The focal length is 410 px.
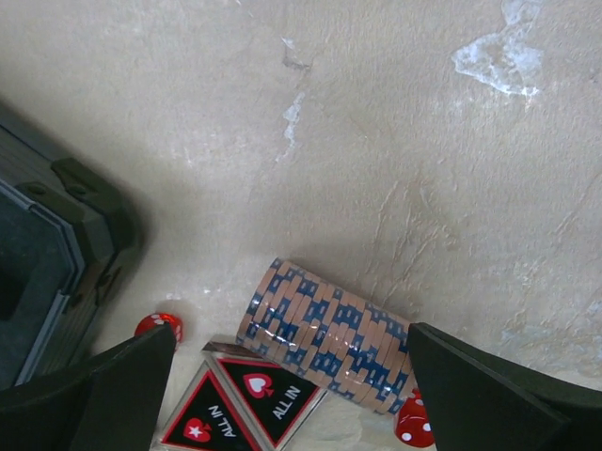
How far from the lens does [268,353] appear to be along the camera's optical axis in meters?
0.16

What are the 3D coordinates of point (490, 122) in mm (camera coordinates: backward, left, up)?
(-157, -73, 40)

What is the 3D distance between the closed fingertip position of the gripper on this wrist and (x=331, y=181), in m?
0.07

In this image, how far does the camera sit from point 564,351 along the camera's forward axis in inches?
6.81

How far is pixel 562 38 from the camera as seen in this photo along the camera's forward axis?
0.479ft

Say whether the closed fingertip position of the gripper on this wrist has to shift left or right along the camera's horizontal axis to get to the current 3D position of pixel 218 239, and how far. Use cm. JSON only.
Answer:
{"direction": "left", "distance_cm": 3.5}

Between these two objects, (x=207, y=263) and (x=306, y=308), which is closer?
(x=306, y=308)

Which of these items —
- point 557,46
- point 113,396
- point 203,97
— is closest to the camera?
point 113,396

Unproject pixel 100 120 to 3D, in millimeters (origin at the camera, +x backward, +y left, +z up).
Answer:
(-188, 93, 49)

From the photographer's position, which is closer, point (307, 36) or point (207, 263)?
point (307, 36)

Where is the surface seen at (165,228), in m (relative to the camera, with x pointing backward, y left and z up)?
(-0.195, 0.065, -0.002)

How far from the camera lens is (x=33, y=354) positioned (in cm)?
16.0

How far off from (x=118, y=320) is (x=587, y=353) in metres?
0.22

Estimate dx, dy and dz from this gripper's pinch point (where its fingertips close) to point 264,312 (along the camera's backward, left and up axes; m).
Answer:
(-0.016, 0.011, 0.003)

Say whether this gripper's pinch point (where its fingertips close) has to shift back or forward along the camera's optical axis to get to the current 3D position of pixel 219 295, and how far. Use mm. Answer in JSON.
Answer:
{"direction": "forward", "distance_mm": 53}

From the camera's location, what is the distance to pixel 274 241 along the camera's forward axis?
186mm

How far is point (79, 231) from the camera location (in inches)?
5.78

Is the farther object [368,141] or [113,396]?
[368,141]

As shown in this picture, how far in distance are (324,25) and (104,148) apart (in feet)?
0.38

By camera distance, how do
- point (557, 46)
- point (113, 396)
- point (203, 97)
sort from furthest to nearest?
point (203, 97)
point (557, 46)
point (113, 396)

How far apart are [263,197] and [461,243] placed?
0.284 ft

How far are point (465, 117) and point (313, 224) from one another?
0.244 feet

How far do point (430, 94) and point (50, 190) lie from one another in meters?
0.15

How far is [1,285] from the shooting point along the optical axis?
17.5 centimetres

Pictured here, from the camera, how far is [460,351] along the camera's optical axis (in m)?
0.10

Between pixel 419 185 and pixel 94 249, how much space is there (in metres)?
0.13

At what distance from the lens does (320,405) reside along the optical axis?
20.3 centimetres
